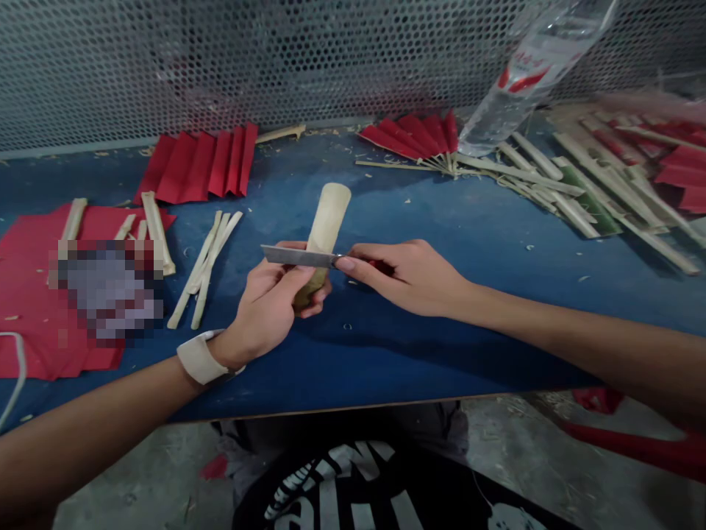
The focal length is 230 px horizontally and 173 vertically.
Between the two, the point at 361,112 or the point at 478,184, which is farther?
the point at 361,112

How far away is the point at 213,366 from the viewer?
171mm

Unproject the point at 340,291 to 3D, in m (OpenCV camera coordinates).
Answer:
(-0.017, 0.044, 0.281)

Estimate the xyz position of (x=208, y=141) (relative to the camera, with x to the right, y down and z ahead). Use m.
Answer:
(-0.273, -0.311, 0.399)

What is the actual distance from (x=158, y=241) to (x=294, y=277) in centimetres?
25.4

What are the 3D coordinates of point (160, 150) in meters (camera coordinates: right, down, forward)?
(-0.345, -0.273, 0.363)

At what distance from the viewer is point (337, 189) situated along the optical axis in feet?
0.569

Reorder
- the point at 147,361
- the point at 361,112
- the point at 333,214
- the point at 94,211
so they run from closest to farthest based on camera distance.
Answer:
the point at 333,214 → the point at 147,361 → the point at 94,211 → the point at 361,112

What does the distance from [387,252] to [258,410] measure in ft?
0.782

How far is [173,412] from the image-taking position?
178mm

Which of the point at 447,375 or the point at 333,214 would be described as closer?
the point at 333,214

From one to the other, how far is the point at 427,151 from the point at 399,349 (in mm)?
412

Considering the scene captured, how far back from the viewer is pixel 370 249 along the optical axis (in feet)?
0.705

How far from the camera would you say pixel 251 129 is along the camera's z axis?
1.280 ft

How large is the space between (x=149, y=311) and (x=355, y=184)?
372 millimetres

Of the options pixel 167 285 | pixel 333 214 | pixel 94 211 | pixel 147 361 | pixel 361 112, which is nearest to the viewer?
pixel 333 214

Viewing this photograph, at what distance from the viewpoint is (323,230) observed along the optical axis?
0.627 feet

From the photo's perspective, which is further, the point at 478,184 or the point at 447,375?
the point at 478,184

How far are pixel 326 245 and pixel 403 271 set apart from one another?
0.242ft

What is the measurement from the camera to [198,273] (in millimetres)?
271

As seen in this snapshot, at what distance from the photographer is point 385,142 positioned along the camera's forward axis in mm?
428

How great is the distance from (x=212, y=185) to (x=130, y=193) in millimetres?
148

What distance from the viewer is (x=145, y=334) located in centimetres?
23.5
